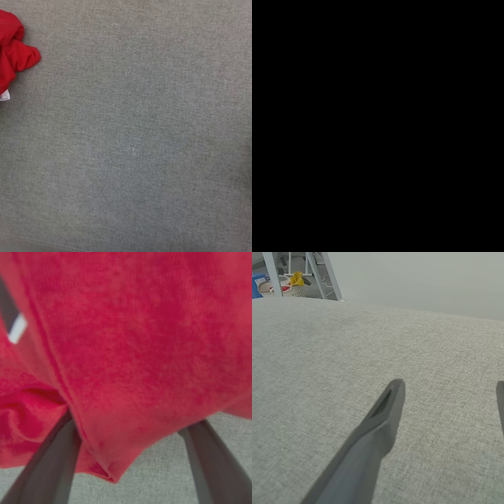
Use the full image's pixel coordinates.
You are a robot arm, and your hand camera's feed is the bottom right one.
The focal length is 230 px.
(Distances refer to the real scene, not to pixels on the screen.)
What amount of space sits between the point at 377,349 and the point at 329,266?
611 mm

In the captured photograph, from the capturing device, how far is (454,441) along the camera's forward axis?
13.7 cm

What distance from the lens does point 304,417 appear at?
0.616 feet

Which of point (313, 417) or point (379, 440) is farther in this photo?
point (313, 417)

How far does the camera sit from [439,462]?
129 mm

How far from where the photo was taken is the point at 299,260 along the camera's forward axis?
2.52 meters

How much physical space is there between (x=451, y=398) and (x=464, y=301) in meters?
0.41

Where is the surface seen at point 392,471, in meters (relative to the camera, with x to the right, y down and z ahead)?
(0.009, 0.052, 0.135)

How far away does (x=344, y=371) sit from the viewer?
225 millimetres

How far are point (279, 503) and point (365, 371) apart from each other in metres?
0.11

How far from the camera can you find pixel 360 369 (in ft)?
0.73

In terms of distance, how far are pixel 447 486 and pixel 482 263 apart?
457 millimetres

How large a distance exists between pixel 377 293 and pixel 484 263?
0.34 metres

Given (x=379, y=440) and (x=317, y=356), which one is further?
(x=317, y=356)

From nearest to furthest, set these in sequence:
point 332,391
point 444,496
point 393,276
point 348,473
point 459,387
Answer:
point 348,473, point 444,496, point 459,387, point 332,391, point 393,276

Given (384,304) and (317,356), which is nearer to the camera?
(317,356)

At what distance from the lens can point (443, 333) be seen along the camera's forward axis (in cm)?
25.1

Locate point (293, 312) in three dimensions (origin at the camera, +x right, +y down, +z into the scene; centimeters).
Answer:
(-12.9, -10.4, 40.1)

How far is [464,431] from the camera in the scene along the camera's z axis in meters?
0.14

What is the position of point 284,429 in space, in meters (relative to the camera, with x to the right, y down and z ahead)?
(-0.063, 0.035, 0.184)

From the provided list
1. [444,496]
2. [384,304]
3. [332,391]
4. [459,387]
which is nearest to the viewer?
[444,496]

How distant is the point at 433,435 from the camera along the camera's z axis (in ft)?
0.47

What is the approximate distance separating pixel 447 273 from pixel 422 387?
410 millimetres
